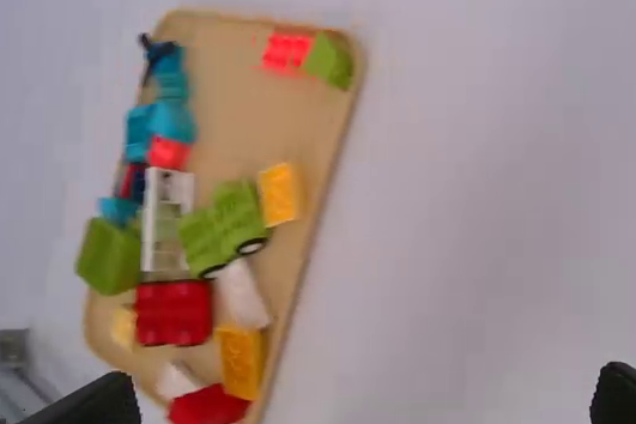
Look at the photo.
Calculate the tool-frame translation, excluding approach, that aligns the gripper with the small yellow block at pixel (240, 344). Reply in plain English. The gripper should go 10.1 centimeters to the left and 18.7 centimeters down.
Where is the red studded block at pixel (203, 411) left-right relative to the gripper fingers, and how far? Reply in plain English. Around 12.7 centimeters to the left.
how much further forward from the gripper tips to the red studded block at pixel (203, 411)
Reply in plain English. I'd say 19.8 centimeters.
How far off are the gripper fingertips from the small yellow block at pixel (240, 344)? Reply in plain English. 31.5 centimeters, roughly.
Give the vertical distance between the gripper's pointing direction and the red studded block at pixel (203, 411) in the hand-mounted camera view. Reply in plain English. You need 22.6 centimeters down.
